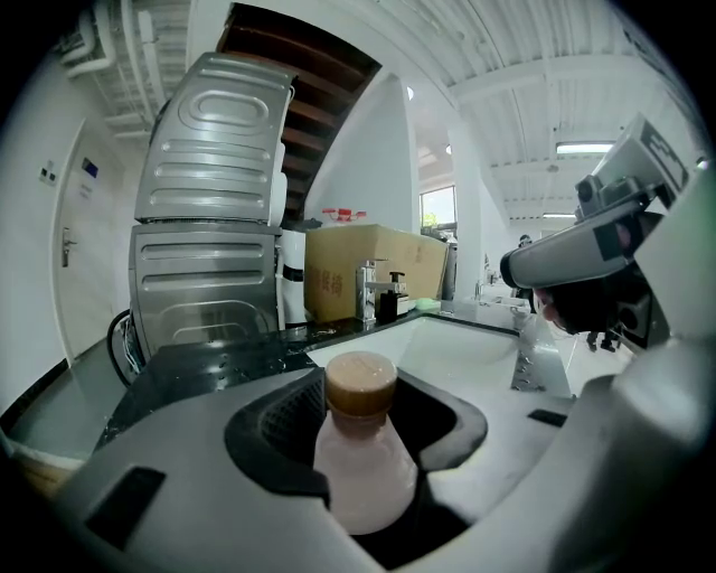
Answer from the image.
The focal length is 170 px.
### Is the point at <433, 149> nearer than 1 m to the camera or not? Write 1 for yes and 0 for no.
0

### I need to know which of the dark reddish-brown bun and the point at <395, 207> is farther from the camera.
I can't tell, because I don't see any dark reddish-brown bun.

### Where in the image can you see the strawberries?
I don't see any strawberries in this image.

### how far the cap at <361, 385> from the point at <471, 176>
Straight line: 2.02 m.

